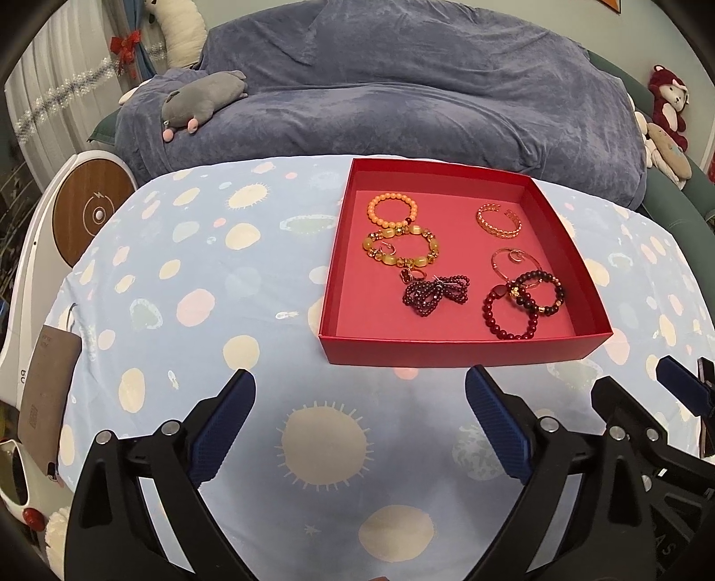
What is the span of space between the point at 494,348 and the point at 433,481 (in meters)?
0.102

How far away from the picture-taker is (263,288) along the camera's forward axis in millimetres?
257

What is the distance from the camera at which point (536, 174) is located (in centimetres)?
70.8

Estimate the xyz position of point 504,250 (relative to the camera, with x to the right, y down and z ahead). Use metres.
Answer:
(0.164, -0.044, 0.275)

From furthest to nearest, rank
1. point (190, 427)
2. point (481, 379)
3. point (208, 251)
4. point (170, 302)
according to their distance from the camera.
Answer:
1. point (208, 251)
2. point (170, 302)
3. point (481, 379)
4. point (190, 427)

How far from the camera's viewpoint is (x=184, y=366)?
0.679ft

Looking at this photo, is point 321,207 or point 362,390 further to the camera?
point 321,207

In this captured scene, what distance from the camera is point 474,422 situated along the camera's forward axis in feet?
0.572

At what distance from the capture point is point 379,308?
238mm

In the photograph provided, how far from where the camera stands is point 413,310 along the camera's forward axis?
0.235m

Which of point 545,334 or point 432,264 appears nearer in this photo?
point 545,334

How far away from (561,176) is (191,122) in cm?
131.6

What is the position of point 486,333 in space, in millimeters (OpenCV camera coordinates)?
(111, 37, 217)

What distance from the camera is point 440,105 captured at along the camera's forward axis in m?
0.709

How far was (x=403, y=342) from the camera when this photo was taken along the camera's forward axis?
6.55 inches

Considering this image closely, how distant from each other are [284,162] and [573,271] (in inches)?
17.31

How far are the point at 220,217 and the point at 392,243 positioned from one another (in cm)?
23.4
